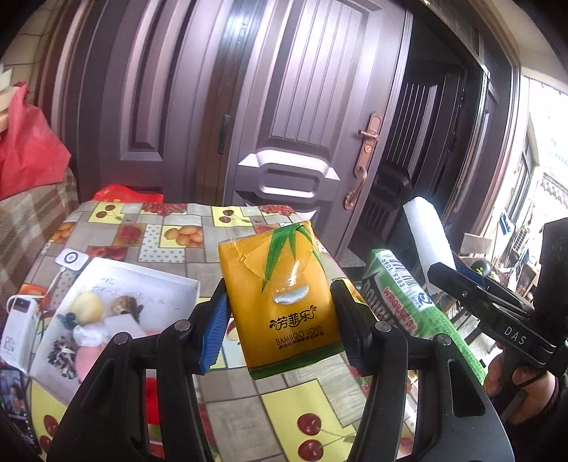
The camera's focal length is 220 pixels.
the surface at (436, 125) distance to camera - 1.254 metres
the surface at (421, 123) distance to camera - 1.364 metres
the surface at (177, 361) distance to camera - 0.057 metres
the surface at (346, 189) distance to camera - 1.121 metres
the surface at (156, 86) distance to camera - 0.621 metres
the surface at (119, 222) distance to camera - 0.512 metres
